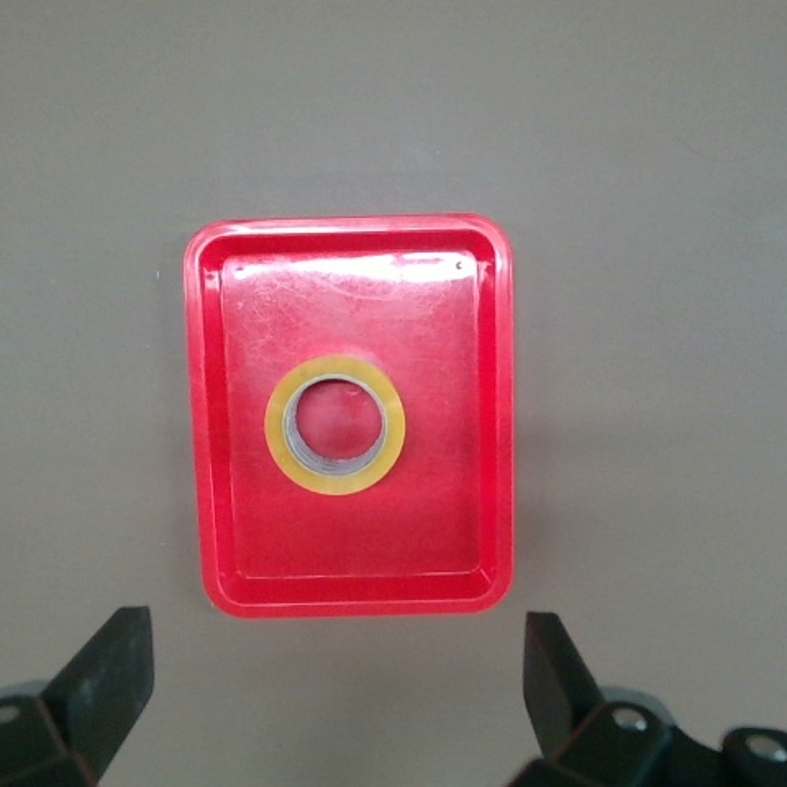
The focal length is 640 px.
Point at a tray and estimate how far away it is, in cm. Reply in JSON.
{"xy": [227, 556], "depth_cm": 54.8}
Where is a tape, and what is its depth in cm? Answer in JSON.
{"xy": [336, 425], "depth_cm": 55.0}
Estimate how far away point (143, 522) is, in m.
0.561
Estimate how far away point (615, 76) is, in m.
0.518
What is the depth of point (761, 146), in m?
0.524
